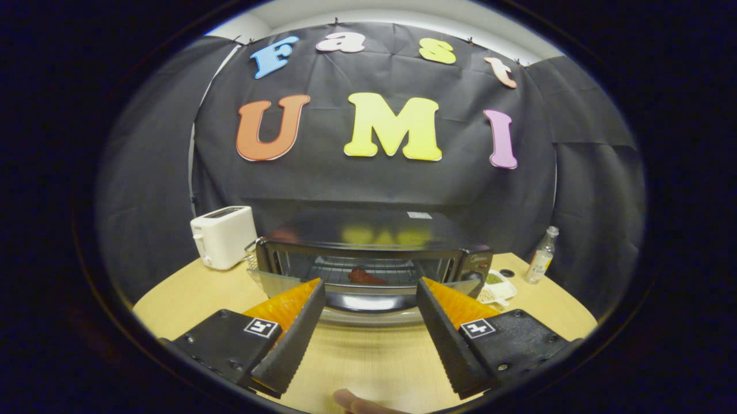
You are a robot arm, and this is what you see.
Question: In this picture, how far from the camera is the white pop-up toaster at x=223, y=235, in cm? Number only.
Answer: 36.8

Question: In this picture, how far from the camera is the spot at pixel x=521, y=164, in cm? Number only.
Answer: 60.2

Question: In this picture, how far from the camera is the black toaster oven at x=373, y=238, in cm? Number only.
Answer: 25.6

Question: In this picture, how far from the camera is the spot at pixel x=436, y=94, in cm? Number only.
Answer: 57.9

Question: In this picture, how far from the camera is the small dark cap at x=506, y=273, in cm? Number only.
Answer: 42.5

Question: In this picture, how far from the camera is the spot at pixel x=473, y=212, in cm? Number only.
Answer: 64.8

